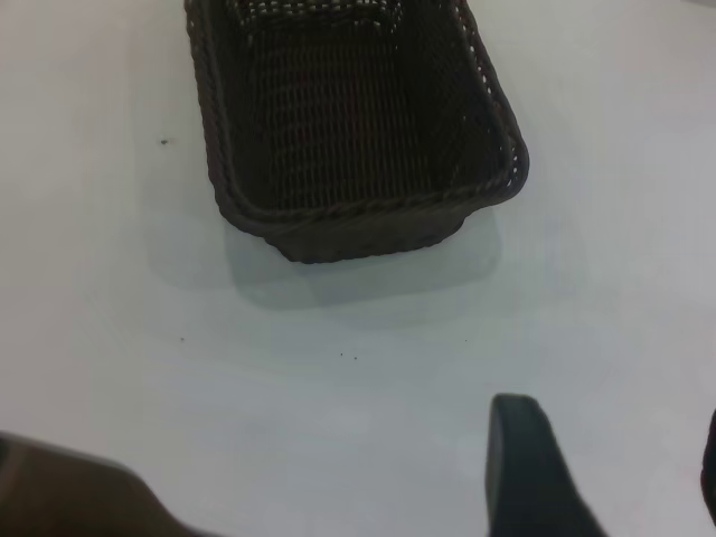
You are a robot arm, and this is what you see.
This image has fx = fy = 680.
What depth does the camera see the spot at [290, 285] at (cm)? 47.7 cm
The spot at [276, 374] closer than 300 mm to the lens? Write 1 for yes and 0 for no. 0
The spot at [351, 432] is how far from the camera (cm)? 42.9 cm
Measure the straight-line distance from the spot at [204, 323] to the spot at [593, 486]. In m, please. 0.270 m
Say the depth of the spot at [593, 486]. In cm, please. 42.6 cm
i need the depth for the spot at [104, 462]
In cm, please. 40.8 cm
